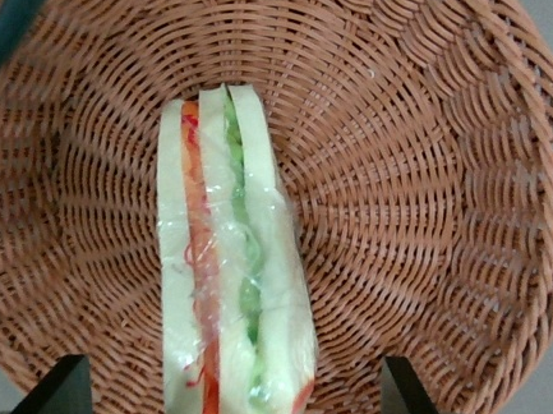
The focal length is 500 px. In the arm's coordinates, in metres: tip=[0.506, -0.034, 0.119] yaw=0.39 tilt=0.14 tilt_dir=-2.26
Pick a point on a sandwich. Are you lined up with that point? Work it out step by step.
Sandwich: pixel (229, 294)
Going straight down, the gripper lands at: (243, 354)
Gap right in the image ≈ -0.007 m
Gap up in the image ≈ 0.017 m
Image right, in the arm's axes = (cos(yaw), sin(yaw)) = (cos(0.39), sin(0.39)) = (0.925, 0.380)
Image up, in the arm's axes = (-sin(yaw), cos(yaw)) = (-0.380, 0.925)
Move = gap right × image right + gap up × image up = -0.007 × (0.925, 0.380) + 0.017 × (-0.380, 0.925) = (-0.013, 0.013) m
New position = tip + move = (0.506, -0.034) + (-0.013, 0.013) = (0.493, -0.021) m
Length of the move = √((-0.013)² + 0.013²) = 0.018 m
Lined up (within 0.02 m)? 0.018 < 0.02, so yes
